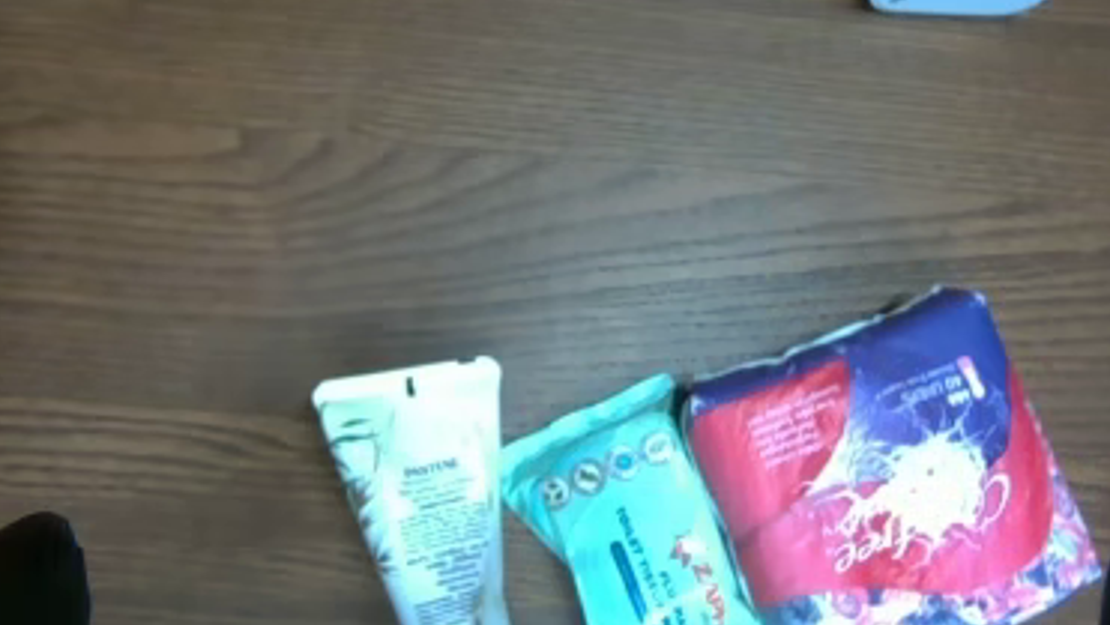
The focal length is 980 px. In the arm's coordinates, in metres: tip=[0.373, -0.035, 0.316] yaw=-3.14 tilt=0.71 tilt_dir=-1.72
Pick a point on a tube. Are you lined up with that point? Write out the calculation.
Tube: at (411, 420)
Spot straight below the gripper: (480, 492)
Offset right in the picture ≈ -0.028 m
Offset up in the picture ≈ 0.027 m
Picture right, in the arm's axes = (cos(yaw), sin(yaw)) = (cos(-3.14), sin(-3.14)) = (-1.000, -0.002)
Picture up, in the arm's axes = (-sin(yaw), cos(yaw)) = (0.002, -1.000)
Move = offset right × picture right + offset up × picture up = -0.028 × (-1.000, -0.002) + 0.027 × (0.002, -1.000) = (0.028, -0.027) m
New position = tip + move = (0.373, -0.035) + (0.028, -0.027) = (0.401, -0.062) m
Length of the move = √(0.028² + (-0.027)²) = 0.039 m
Lined up (within 0.02 m)? 0.039 ≥ 0.02, so no
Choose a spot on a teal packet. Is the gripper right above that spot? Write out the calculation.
Teal packet: at (605, 488)
Spot straight below the gripper: (480, 492)
Offset right in the picture ≈ 0.049 m
Offset up in the picture ≈ 0.002 m
Picture right, in the arm's axes = (cos(yaw), sin(yaw)) = (cos(-3.14), sin(-3.14)) = (-1.000, -0.002)
Picture up, in the arm's axes = (-sin(yaw), cos(yaw)) = (0.002, -1.000)
Move = offset right × picture right + offset up × picture up = 0.049 × (-1.000, -0.002) + 0.002 × (0.002, -1.000) = (-0.049, -0.002) m
New position = tip + move = (0.373, -0.035) + (-0.049, -0.002) = (0.324, -0.037) m
Length of the move = √((-0.049)² + (-0.002)²) = 0.049 m
Lined up (within 0.02 m)? 0.049 ≥ 0.02, so no
